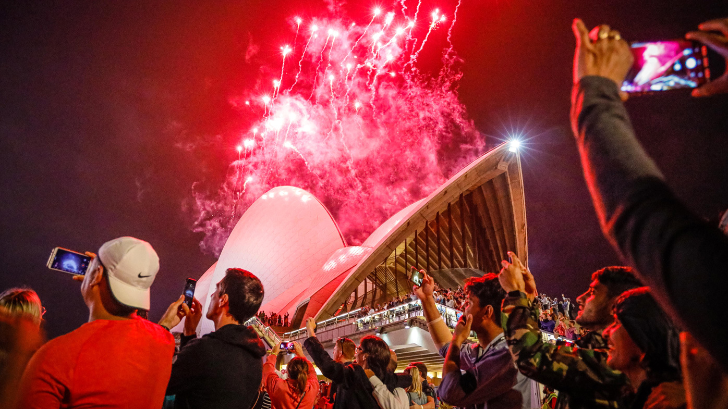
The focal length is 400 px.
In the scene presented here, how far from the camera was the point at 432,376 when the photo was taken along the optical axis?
13227 mm

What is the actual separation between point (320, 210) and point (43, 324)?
28297 mm

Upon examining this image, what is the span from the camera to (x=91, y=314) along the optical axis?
151 cm

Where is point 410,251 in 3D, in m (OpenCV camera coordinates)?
(2.79, 2.87, 24.14)

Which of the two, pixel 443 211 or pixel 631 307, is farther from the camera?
pixel 443 211

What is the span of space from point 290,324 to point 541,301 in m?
15.4

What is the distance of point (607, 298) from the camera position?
1.70 meters

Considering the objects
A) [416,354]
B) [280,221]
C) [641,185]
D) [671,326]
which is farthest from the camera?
[280,221]

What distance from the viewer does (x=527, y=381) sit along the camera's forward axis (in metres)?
2.01

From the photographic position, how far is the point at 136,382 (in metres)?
1.37

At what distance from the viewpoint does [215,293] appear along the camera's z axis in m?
2.05

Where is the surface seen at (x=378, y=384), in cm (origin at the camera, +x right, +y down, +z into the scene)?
(10, 119, 264)

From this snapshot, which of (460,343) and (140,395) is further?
(460,343)

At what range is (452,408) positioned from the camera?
20.9 ft

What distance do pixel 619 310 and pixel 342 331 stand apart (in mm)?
13000

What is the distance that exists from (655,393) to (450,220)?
1938 centimetres

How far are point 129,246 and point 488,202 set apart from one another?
20.4 meters

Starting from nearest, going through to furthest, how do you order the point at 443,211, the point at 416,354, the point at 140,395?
the point at 140,395, the point at 416,354, the point at 443,211

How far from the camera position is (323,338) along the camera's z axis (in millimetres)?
14547

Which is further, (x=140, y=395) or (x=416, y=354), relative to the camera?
(x=416, y=354)

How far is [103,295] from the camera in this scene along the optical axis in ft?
4.97

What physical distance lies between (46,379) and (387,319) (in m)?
10.6

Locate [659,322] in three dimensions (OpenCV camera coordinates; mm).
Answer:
(808, 322, 1092)
